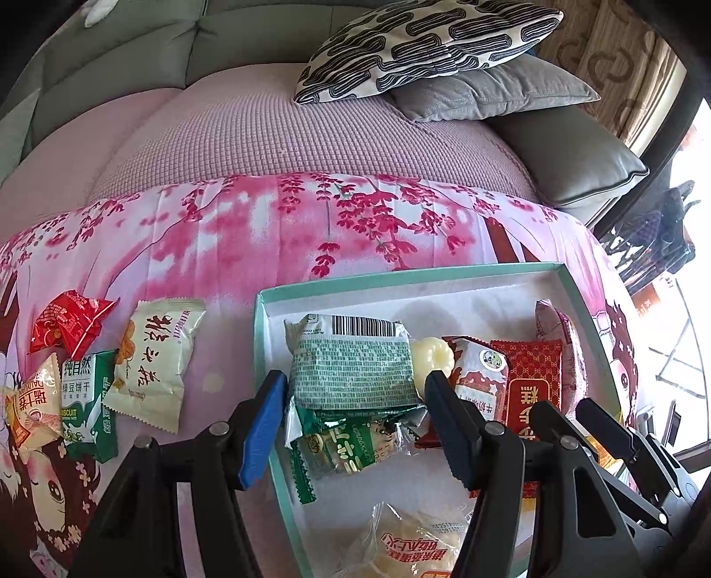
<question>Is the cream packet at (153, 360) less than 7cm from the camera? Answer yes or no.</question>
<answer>no</answer>
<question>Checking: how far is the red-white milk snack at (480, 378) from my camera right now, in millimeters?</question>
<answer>153mm</answer>
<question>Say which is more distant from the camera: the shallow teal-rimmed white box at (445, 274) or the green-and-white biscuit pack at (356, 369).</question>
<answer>the shallow teal-rimmed white box</answer>
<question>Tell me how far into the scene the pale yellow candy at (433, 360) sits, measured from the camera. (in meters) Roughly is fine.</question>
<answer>0.14m</answer>
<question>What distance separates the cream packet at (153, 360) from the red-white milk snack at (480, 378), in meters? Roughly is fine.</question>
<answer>0.21m</answer>
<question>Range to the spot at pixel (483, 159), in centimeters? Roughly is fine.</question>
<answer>34cm</answer>
